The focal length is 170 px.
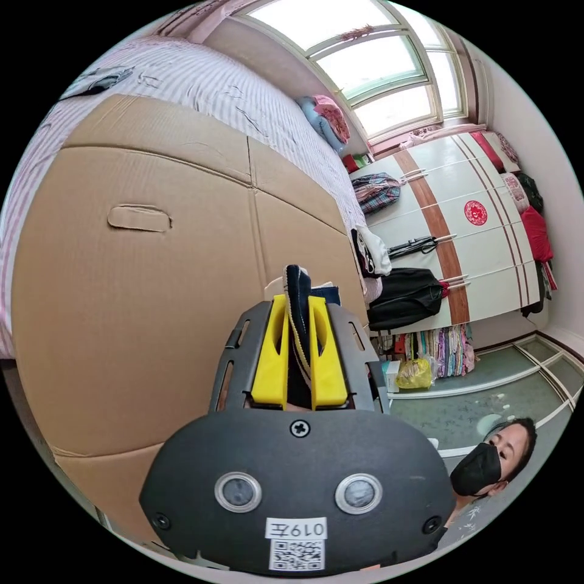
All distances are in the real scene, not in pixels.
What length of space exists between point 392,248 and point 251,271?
3505 mm

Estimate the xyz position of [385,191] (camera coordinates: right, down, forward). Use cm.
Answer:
(188.4, -219.0, 291.5)

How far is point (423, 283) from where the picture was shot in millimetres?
2723

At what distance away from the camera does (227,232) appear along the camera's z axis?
46.9cm

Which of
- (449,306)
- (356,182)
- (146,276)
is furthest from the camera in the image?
(356,182)

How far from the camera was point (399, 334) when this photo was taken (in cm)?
332.6

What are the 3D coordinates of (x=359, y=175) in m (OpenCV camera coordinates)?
(1.531, -2.939, 3.398)

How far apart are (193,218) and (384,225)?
3866 millimetres

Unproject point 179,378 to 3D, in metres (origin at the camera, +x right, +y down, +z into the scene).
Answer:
(-0.235, 0.166, 0.273)

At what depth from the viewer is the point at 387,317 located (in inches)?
118.88

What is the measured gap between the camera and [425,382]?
2.393 metres

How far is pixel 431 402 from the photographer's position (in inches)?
79.28

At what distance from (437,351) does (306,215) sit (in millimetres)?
3761

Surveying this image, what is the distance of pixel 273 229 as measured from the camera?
0.637 metres

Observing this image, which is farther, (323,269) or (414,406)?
(414,406)

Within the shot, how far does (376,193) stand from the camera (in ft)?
9.820

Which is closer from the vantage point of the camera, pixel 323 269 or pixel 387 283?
pixel 323 269

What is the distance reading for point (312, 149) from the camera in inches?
58.34

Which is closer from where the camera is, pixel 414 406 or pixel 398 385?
pixel 414 406

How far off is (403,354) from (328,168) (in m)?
3.802

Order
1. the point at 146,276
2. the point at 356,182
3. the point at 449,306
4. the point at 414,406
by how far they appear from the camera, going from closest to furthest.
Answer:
the point at 146,276
the point at 414,406
the point at 449,306
the point at 356,182

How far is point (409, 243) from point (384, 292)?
3.868 ft

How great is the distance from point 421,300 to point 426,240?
121.1cm
